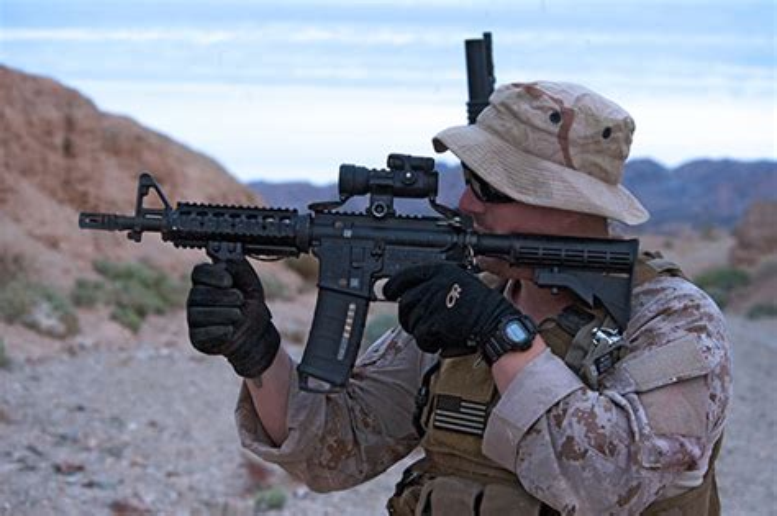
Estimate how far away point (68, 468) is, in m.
7.602
